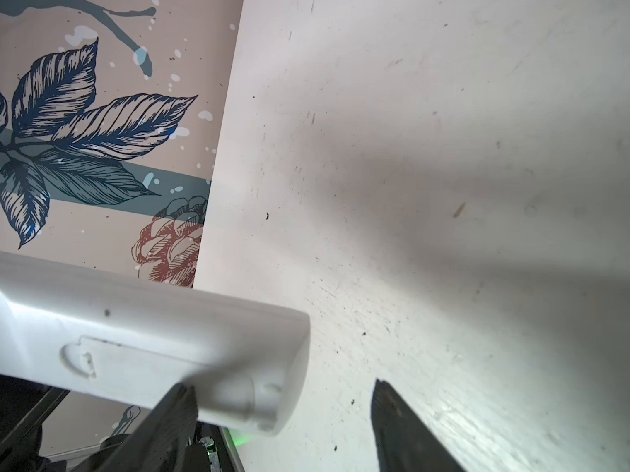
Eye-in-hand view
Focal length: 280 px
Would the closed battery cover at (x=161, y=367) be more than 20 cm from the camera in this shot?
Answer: No
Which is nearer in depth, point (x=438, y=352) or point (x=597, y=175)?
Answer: Point (x=597, y=175)
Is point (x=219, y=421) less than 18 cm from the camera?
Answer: Yes
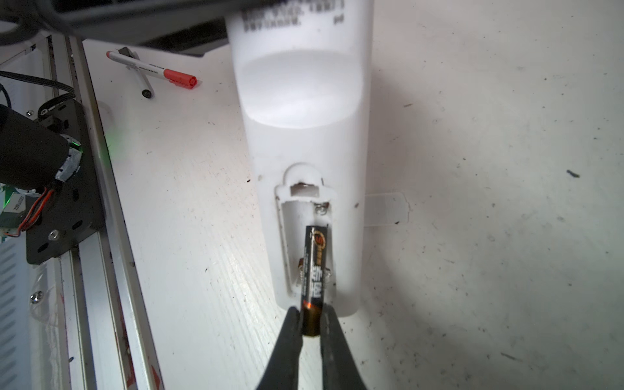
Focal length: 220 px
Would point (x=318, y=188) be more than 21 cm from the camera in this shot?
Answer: No
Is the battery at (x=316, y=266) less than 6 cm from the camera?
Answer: No
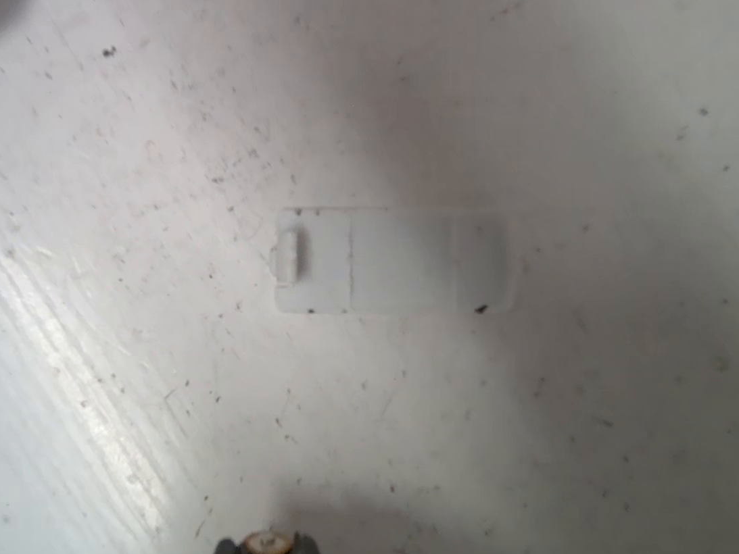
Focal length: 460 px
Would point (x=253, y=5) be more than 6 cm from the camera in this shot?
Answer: Yes
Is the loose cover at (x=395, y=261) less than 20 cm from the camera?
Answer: Yes
